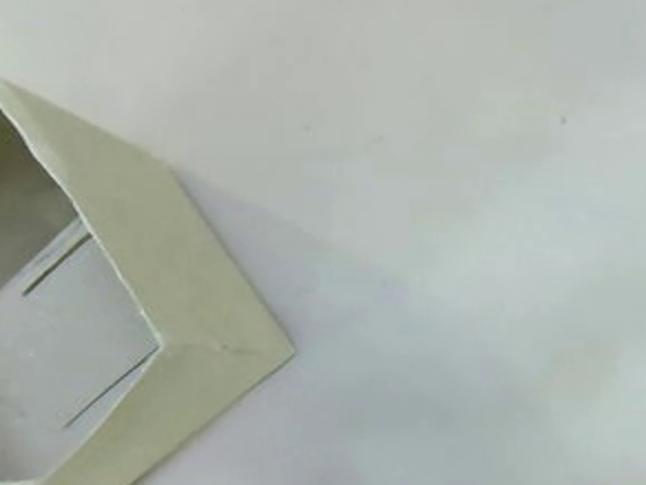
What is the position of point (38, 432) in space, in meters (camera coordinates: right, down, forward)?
(-0.101, 0.064, 0.263)

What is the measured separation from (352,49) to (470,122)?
0.047m

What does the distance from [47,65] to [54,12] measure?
0.023 metres

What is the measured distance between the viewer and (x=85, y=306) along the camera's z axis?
0.267 m

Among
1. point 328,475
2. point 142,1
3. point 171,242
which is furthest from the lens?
point 142,1

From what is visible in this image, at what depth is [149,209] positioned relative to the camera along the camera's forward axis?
0.707 ft

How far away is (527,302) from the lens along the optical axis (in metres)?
0.231

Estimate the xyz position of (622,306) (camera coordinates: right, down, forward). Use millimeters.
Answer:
(88, 18, 224)

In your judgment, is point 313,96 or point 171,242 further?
point 313,96

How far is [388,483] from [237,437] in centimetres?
5.0

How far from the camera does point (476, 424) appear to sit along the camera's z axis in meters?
0.228

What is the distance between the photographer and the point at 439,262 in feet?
0.787

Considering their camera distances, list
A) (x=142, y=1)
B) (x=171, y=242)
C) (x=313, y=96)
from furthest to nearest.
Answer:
(x=142, y=1) > (x=313, y=96) > (x=171, y=242)

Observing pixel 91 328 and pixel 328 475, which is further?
pixel 91 328

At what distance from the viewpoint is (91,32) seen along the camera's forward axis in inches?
11.34

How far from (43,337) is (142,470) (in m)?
0.065

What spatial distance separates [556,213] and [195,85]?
0.420 feet

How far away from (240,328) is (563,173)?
10.7cm

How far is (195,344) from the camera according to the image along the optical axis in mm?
178

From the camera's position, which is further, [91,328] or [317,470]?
[91,328]

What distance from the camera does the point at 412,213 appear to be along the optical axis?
24.5cm

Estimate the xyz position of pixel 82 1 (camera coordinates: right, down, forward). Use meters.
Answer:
(-0.093, -0.094, 0.292)

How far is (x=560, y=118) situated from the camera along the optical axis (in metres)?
0.239
